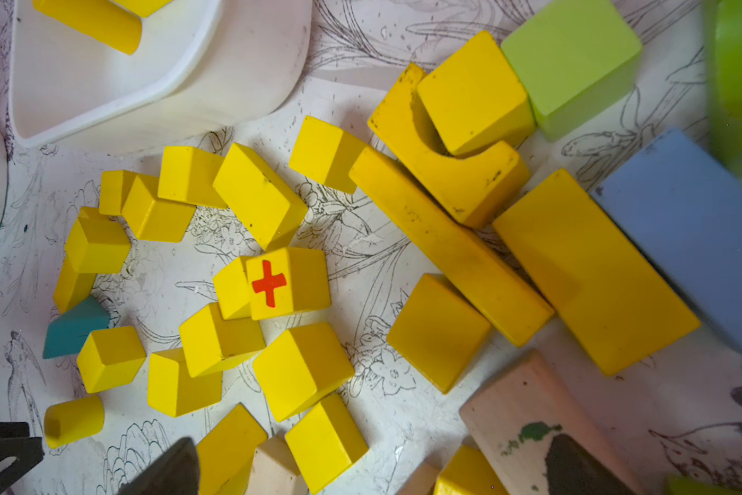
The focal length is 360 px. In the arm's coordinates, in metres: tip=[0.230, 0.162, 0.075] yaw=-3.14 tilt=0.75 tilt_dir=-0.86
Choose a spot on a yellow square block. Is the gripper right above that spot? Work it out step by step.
Yellow square block: at (438, 332)
Where the gripper would land: (456, 394)
Gap right in the image ~ 0.003 m
Gap up in the image ~ 0.028 m
Image right, in the arm's axes = (cos(yaw), sin(yaw)) = (cos(-3.14), sin(-3.14)) = (-1.000, -0.002)
Image up, in the arm's axes = (-sin(yaw), cos(yaw)) = (0.002, -1.000)
Move = gap right * image right + gap up * image up = 0.003 * (-1.000, -0.002) + 0.028 * (0.002, -1.000) = (-0.003, -0.028) m
Target = tip + move = (0.230, 0.162) + (-0.003, -0.028) = (0.227, 0.134) m
Distance to move = sqrt((-0.003)**2 + (-0.028)**2) = 0.028 m
Lined up (within 0.02 m)? 0.028 >= 0.02, so no
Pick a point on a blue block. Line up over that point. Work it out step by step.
Blue block: at (732, 255)
Where the gripper would land: (456, 394)
Gap right in the image ~ 0.085 m
Gap up in the image ~ 0.052 m
Image right, in the arm's axes = (cos(yaw), sin(yaw)) = (cos(-3.14), sin(-3.14)) = (-1.000, -0.002)
Image up, in the arm's axes = (-sin(yaw), cos(yaw)) = (0.002, -1.000)
Move = gap right * image right + gap up * image up = 0.085 * (-1.000, -0.002) + 0.052 * (0.002, -1.000) = (-0.085, -0.052) m
Target = tip + move = (0.230, 0.162) + (-0.085, -0.052) = (0.145, 0.110) m
Distance to move = sqrt((-0.085)**2 + (-0.052)**2) = 0.100 m
Lined up before the move (within 0.02 m)? 0.100 >= 0.02, so no
